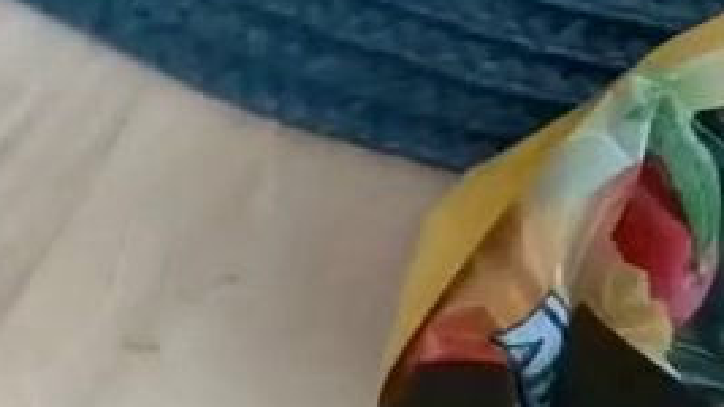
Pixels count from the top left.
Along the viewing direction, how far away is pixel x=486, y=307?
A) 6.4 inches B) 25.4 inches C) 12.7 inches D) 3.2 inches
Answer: D
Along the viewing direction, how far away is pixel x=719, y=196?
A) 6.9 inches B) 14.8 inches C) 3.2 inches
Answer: C
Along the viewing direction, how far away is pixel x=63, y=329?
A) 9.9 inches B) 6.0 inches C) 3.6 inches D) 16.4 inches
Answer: C
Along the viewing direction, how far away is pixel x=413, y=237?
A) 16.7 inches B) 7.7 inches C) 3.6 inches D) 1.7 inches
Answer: C
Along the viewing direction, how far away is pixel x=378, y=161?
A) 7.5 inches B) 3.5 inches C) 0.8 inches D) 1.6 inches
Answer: B
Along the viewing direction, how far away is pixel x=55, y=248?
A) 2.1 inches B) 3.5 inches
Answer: B
